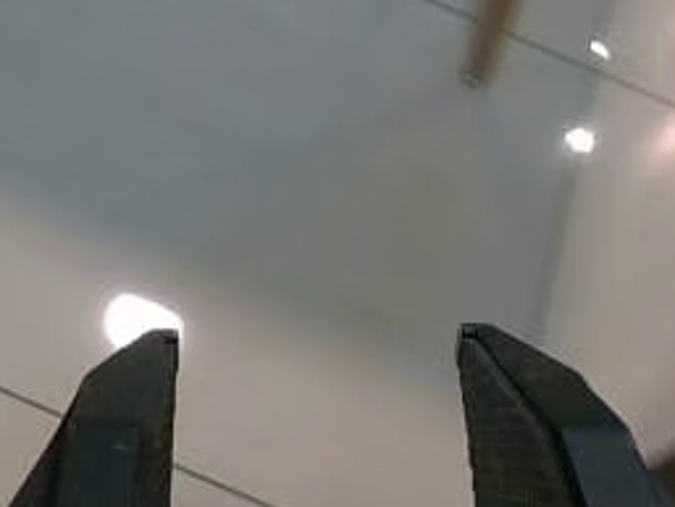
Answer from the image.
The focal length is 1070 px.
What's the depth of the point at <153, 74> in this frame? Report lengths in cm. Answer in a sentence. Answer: By my estimate, the point at <153, 74> is 95.1 cm from the camera.
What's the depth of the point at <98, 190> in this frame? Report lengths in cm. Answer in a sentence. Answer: By my estimate, the point at <98, 190> is 87.7 cm from the camera.
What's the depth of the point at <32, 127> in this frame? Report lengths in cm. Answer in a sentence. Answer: By my estimate, the point at <32, 127> is 88.7 cm from the camera.
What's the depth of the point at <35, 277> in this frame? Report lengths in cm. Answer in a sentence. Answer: By my estimate, the point at <35, 277> is 82.9 cm from the camera.
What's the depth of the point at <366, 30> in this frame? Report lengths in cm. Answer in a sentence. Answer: By my estimate, the point at <366, 30> is 105.6 cm from the camera.
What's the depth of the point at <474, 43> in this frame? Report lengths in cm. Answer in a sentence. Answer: By my estimate, the point at <474, 43> is 104.6 cm from the camera.
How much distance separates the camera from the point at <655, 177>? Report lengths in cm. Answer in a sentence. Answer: In camera coordinates, the point at <655, 177> has a depth of 107.2 cm.
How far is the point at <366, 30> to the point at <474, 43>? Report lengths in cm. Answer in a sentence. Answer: The point at <366, 30> and the point at <474, 43> sit about 10.4 cm from each other.
